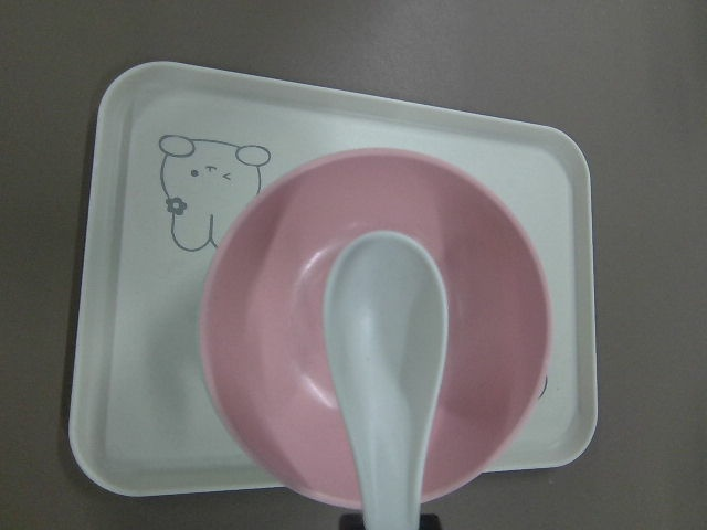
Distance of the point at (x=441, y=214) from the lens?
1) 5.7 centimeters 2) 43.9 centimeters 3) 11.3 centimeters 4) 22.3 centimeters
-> 4)
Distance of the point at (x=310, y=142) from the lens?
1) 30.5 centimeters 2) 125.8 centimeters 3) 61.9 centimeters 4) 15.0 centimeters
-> 1)
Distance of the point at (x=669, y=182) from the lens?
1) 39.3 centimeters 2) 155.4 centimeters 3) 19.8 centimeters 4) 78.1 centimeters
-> 1)
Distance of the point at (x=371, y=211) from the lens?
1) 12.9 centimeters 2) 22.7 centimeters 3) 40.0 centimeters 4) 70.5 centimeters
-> 2)
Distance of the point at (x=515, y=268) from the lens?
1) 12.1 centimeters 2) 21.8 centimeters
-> 2)
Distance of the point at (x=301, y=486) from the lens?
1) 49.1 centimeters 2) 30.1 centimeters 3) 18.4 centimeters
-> 3)
